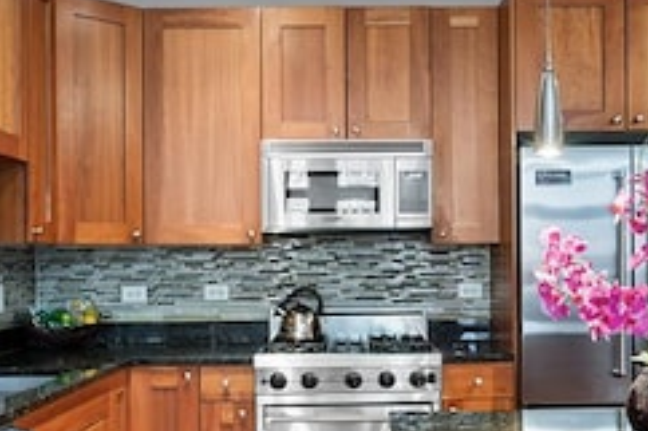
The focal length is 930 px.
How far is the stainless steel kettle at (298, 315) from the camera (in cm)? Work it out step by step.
Edges: (298, 286), (298, 346)
Physical size ≈ 26.1 cm
Size in the image = 346 − 286 = 60 px
Distance = focal length × physical size ÷ size in the image = 930 × 26.1 ÷ 60 = 404.6 cm
